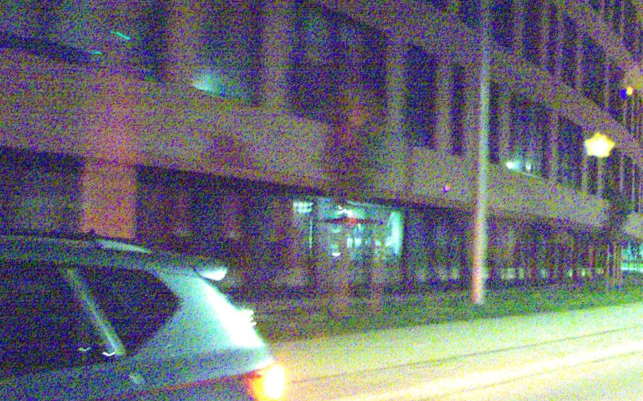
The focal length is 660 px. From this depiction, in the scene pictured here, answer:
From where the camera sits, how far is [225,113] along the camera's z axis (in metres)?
14.7

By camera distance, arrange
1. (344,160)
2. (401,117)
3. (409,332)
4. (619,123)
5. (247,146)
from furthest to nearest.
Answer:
(619,123), (401,117), (247,146), (344,160), (409,332)

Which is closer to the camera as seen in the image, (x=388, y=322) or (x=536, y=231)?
(x=388, y=322)

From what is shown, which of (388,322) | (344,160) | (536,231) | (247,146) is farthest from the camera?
(536,231)

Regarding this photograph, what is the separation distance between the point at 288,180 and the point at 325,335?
7402 millimetres

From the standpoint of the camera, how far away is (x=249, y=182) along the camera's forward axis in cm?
1741

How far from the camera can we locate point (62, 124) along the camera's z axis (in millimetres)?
12159

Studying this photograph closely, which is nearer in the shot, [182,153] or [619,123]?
[182,153]

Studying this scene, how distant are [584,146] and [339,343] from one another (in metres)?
24.1

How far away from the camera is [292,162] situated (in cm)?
1607

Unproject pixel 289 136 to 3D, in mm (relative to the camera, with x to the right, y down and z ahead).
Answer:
(-768, -1469, 16005)

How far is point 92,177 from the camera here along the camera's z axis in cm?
1477

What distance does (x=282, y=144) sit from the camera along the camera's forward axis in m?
15.8

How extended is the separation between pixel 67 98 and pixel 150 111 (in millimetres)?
1707

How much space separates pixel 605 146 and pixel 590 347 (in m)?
25.1

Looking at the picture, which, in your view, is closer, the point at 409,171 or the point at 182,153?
the point at 182,153

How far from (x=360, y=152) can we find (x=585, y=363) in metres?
6.25

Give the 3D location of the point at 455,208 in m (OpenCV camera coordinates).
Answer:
(4.93, 0.30, 24.67)

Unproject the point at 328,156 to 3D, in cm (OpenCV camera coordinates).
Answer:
(15, -90, 1428)

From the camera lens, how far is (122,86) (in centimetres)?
556

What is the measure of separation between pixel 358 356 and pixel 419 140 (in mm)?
12270

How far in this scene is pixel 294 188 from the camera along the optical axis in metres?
18.7

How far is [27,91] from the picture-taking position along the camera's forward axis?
11.7 meters
